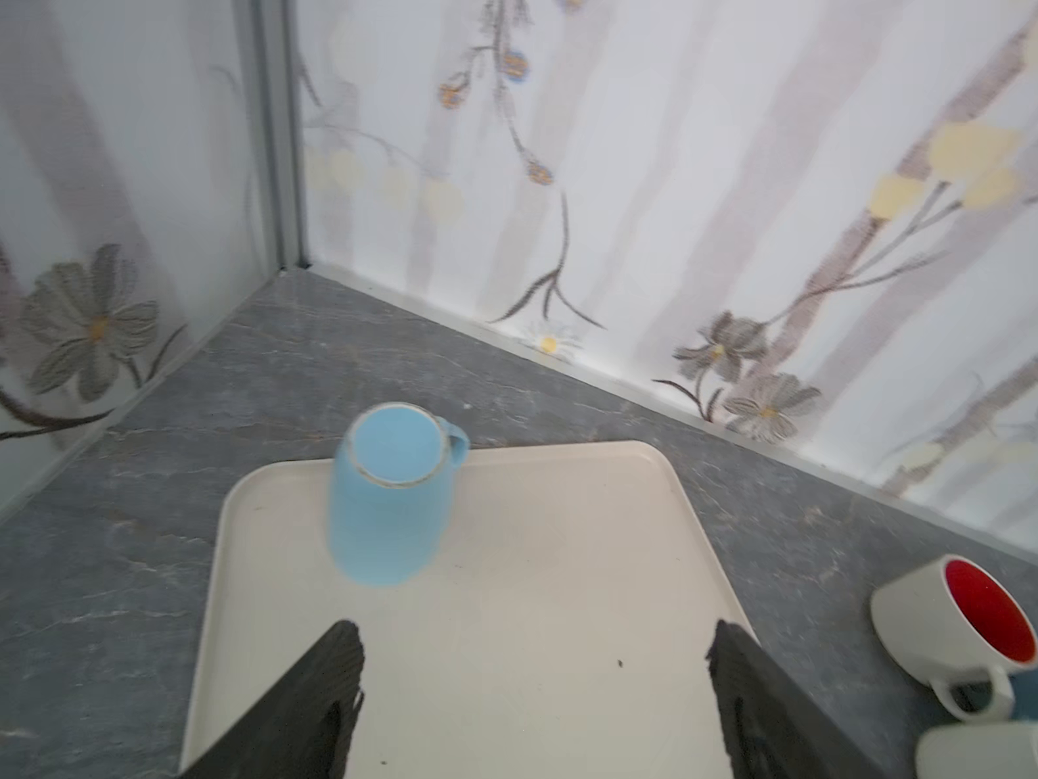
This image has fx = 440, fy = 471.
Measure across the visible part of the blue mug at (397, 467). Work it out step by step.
Actual size: about 12.3 cm
Edge pixels: (364, 584), (415, 405)
Apparent size = sqrt((415 - 364)^2 + (584 - 405)^2) = 186 px
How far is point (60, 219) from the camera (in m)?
0.281
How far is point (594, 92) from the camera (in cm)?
37.8
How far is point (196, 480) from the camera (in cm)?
31.1
